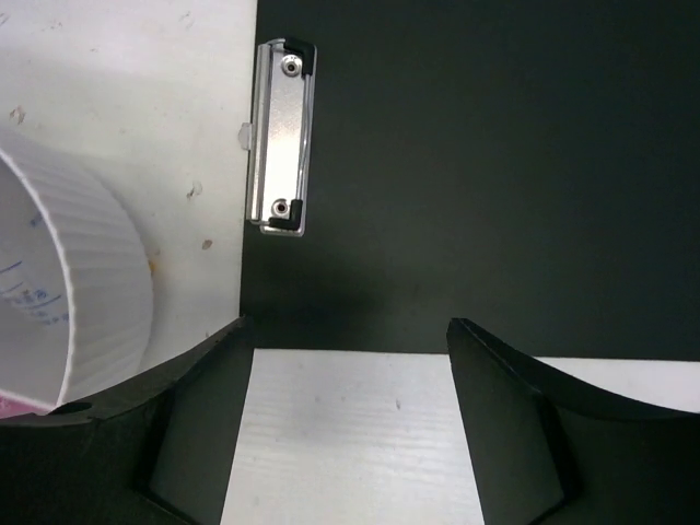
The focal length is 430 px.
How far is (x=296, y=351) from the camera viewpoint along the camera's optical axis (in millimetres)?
224

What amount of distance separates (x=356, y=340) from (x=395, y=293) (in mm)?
32

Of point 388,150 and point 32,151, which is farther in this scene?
point 388,150

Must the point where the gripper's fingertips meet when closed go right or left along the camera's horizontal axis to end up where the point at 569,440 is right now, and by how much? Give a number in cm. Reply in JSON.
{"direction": "right", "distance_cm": 3.5}

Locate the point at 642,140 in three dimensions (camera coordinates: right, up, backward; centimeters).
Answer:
(16.7, 7.3, -24.7)

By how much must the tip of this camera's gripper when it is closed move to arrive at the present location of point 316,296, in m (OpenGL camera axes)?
(-0.018, 0.007, -0.076)

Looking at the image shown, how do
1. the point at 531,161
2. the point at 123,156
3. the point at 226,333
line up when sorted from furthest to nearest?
1. the point at 531,161
2. the point at 123,156
3. the point at 226,333

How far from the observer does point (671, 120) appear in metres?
0.249

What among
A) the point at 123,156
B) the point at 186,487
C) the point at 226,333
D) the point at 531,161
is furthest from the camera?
the point at 531,161

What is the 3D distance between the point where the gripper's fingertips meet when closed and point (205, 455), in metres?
0.062

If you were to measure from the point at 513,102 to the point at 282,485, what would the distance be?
0.241 meters

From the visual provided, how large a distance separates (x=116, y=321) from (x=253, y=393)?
0.296ft

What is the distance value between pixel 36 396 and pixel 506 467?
0.423ft

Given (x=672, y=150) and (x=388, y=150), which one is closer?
(x=388, y=150)

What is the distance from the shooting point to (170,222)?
21.6 cm

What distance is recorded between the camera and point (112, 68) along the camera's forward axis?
0.212 meters

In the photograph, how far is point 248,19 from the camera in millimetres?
219

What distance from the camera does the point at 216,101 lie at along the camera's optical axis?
0.715 ft

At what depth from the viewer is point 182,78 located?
0.216m

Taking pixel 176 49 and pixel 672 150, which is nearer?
pixel 176 49

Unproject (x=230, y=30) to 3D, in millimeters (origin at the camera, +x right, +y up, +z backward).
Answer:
(-64, 121, -218)

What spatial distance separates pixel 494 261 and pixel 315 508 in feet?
0.535

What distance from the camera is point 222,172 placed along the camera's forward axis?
0.717ft

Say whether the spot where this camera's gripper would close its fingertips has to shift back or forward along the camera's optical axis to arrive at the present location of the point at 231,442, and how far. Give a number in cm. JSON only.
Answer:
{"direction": "back", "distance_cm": 2.4}

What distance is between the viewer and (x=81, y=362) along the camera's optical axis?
0.420 feet

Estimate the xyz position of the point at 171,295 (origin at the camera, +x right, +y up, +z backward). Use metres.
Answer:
(-0.093, -0.015, -0.216)

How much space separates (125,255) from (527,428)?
15.0cm
